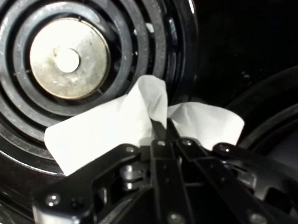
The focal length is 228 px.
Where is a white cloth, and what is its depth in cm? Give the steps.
Pixel: (107, 133)
Opposite edges: (44, 136), (213, 106)
Apparent size = sqrt((213 - 44)^2 + (136 - 106)^2) = 172 px
Actual size: about 12.8 cm
Distance from the camera = focal length * actual size / apparent size = 228 * 12.8 / 172 = 17.0 cm
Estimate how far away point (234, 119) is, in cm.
17.1
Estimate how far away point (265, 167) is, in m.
0.103
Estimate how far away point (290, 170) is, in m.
0.103
